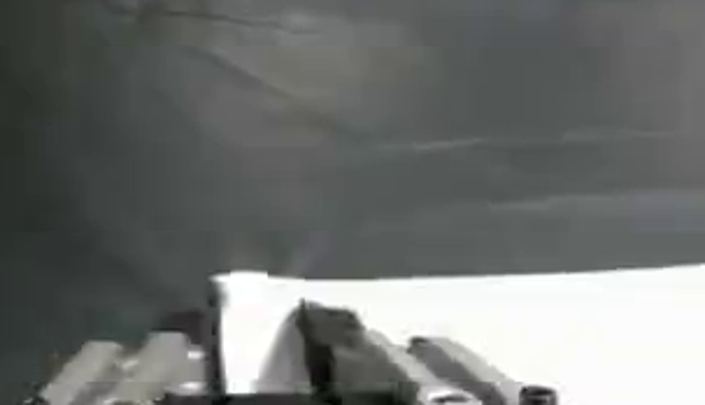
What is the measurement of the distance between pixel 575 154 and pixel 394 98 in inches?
2.84

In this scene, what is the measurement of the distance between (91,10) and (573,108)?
21.1 cm

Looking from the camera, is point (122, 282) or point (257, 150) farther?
point (257, 150)

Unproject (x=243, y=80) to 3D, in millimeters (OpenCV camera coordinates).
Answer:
(-45, -50, 309)

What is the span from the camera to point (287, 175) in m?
0.276

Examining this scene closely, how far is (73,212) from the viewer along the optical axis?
9.66 inches

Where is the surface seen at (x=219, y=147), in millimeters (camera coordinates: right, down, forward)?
(-49, -20, 280)

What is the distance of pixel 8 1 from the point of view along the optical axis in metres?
0.318

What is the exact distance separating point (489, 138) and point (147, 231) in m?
0.140

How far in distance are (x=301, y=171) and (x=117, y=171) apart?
6.6 centimetres

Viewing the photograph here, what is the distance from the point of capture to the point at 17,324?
0.213 meters

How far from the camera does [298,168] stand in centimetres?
28.0

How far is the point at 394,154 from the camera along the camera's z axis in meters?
0.294

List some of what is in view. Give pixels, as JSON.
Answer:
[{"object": "T-shirt", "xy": [699, 385]}]

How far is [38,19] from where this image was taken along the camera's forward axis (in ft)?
1.025

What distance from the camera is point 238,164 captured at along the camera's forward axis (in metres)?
0.276

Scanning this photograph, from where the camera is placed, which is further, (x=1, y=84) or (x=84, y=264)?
(x=1, y=84)

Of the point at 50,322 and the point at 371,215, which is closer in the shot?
the point at 50,322
